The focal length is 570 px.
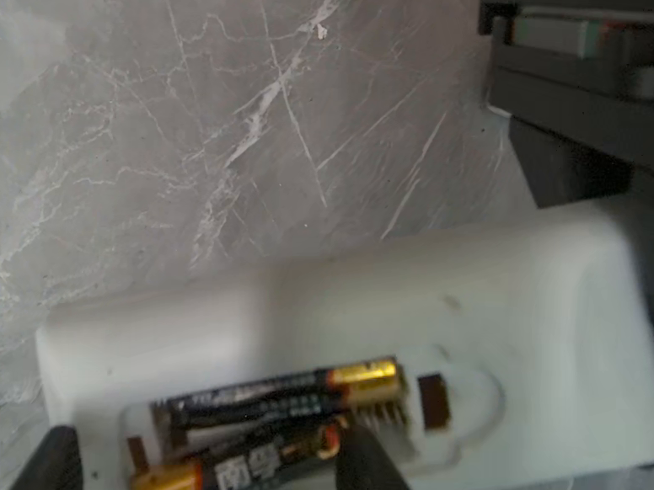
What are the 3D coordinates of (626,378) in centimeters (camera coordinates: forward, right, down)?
(11.9, 5.1, 2.0)

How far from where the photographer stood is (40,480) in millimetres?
80

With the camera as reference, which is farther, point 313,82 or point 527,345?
point 313,82

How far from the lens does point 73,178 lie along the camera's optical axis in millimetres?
263

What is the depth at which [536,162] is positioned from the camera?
0.131 metres

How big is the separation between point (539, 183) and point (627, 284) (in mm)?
29

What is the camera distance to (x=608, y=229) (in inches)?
4.33

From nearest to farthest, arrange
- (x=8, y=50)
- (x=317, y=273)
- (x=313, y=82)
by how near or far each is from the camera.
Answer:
(x=317, y=273), (x=8, y=50), (x=313, y=82)

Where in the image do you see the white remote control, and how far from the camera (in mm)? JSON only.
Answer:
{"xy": [437, 309], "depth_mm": 108}

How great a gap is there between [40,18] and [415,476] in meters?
0.234

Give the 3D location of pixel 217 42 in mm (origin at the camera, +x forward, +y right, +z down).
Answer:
(276, -56, -98)

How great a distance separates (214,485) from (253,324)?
0.095 feet

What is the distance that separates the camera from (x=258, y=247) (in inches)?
12.47

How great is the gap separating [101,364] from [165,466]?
2.2cm

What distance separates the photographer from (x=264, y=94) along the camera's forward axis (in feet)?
0.967

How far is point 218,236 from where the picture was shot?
12.00 inches

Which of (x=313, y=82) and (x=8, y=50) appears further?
(x=313, y=82)

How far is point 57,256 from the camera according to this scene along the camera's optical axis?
0.270 m
